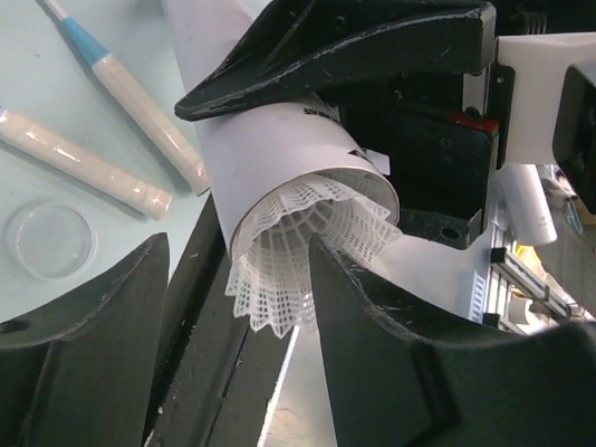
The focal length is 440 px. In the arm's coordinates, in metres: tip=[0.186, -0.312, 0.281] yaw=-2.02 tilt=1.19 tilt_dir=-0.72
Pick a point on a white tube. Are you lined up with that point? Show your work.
White tube: at (13, 129)
Where the gripper would land if lowered straight down: (234, 234)
Offset right in the image ≈ -0.050 m
Offset up in the image ≈ 0.104 m
Image right, in the arm's axes = (cos(yaw), sin(yaw)) = (cos(-2.02), sin(-2.02)) = (-0.434, -0.901)
Image up, in the arm's axes = (-sin(yaw), cos(yaw)) = (0.901, -0.434)
Move = offset right · image right + offset up · image up = -0.050 · (-0.434, -0.901) + 0.104 · (0.901, -0.434) = (0.115, 0.000) m
Goal = tip + move = (0.186, -0.312) + (0.115, 0.000) = (0.301, -0.312) m
Distance to move = √(0.115² + 0.000²) = 0.115 m
Lined up (within 0.02 m)? 0.115 ≥ 0.02, so no
